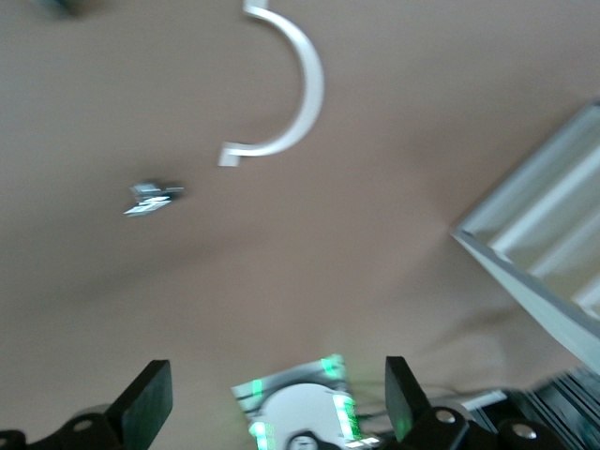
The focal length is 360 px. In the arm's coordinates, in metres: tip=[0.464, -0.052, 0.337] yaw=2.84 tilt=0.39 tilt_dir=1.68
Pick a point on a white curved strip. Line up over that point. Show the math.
White curved strip: at (313, 84)
Spot straight below the gripper: (249, 165)
Error right in the picture ≈ 0.084 m
Error up in the picture ≈ 0.095 m
Picture right, in the arm's axes = (cos(yaw), sin(yaw)) = (cos(2.84), sin(2.84)) = (-0.955, 0.297)
Picture up, in the arm's axes = (-sin(yaw), cos(yaw)) = (-0.297, -0.955)
Move = error right × picture right + error up × picture up = 0.084 × (-0.955, 0.297) + 0.095 × (-0.297, -0.955) = (-0.108, -0.066) m
Target = tip + move = (0.464, -0.052) + (-0.108, -0.066) = (0.356, -0.118) m
Distance to move = √((-0.108)² + (-0.066)²) = 0.127 m
Lined up before moving (within 0.02 m)? 0.127 ≥ 0.02, so no
